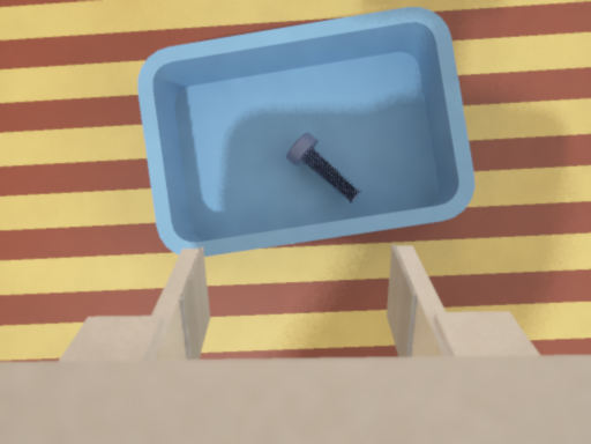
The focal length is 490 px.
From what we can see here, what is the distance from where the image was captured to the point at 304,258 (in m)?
0.224

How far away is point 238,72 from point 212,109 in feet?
0.068

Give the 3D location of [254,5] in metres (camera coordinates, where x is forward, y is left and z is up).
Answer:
(0.229, 0.019, 0.101)

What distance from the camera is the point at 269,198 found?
222 millimetres

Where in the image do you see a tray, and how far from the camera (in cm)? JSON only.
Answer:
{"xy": [287, 90], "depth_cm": 22.4}

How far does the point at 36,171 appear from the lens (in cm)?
23.1

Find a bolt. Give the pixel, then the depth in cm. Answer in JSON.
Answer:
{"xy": [320, 165], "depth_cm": 21.1}

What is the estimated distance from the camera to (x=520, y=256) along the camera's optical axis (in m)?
0.219

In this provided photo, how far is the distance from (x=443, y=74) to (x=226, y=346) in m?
0.148

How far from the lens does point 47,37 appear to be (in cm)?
23.3

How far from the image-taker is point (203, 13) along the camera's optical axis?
23.0 centimetres

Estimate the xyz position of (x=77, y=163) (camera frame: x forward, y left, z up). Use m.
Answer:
(0.230, 0.102, 0.027)

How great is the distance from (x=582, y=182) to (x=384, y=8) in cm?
11.8

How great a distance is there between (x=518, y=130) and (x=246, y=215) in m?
0.129

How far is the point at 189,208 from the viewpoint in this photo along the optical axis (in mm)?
224

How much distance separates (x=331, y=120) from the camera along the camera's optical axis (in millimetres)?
222
